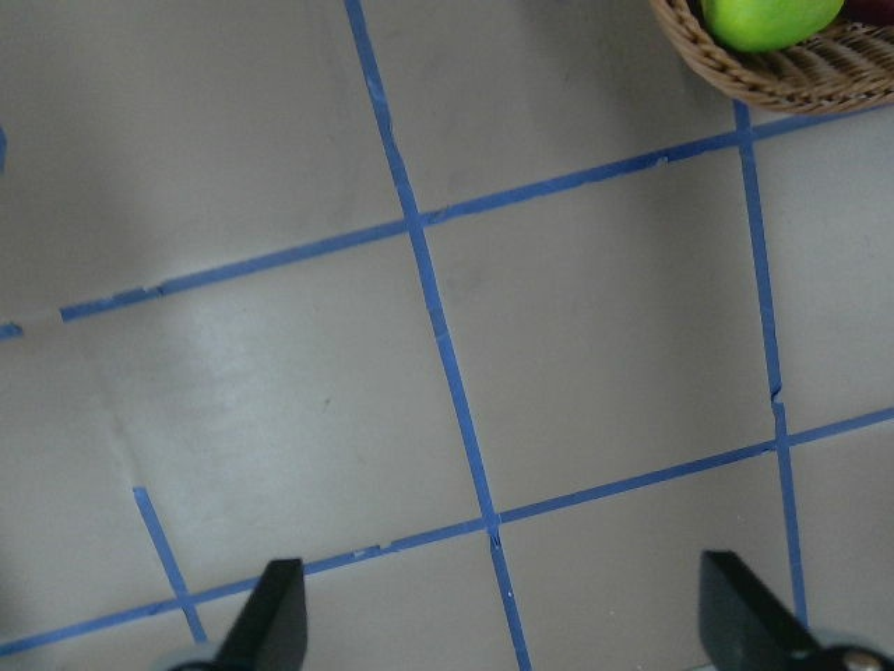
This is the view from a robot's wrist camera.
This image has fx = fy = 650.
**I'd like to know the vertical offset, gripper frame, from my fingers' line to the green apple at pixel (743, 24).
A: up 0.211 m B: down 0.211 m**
A: up 0.211 m

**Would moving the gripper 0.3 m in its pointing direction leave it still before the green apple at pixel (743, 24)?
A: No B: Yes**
A: No

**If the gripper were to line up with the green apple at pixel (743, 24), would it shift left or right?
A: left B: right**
B: right

